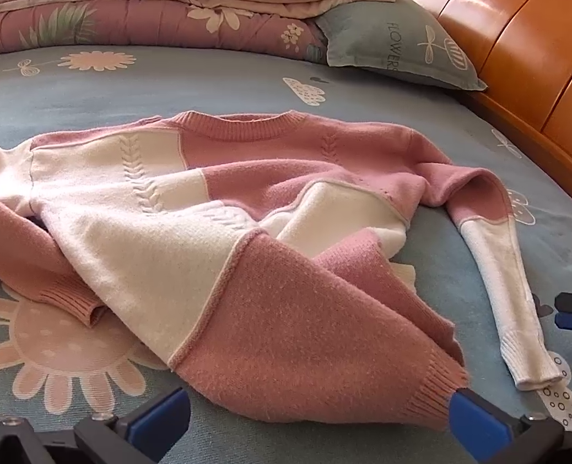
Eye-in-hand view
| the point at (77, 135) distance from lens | 425 mm |
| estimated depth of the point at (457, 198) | 493 mm |
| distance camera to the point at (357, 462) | 213 mm |
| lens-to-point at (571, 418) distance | 272 mm |
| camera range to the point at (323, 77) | 837 mm |
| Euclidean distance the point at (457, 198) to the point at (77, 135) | 468 mm |
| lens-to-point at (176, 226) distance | 248 mm |
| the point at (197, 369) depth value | 222 mm |
